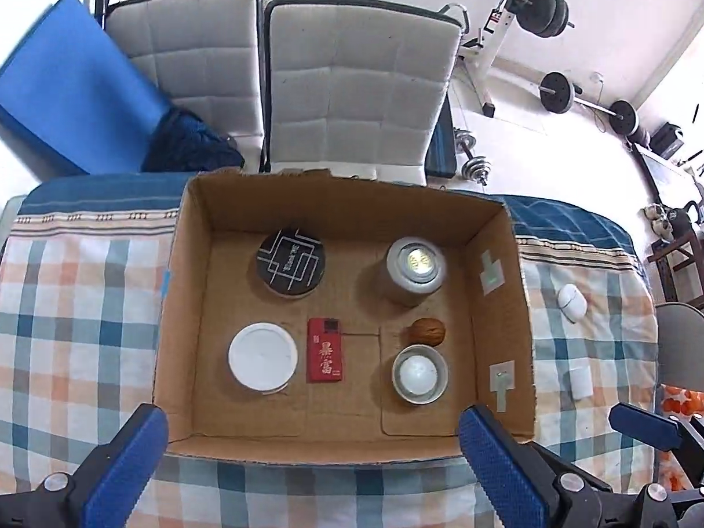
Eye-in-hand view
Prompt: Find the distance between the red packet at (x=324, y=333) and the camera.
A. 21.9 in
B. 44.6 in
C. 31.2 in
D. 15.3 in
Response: D. 15.3 in

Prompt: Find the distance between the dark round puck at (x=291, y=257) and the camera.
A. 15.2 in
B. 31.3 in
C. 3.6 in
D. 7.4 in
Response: A. 15.2 in

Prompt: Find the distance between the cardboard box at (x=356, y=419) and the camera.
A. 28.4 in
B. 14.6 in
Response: B. 14.6 in

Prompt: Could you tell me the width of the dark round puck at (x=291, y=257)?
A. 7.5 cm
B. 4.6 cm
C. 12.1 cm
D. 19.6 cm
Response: A. 7.5 cm

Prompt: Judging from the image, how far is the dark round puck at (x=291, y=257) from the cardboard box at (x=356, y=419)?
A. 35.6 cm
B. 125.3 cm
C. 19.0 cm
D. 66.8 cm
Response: C. 19.0 cm

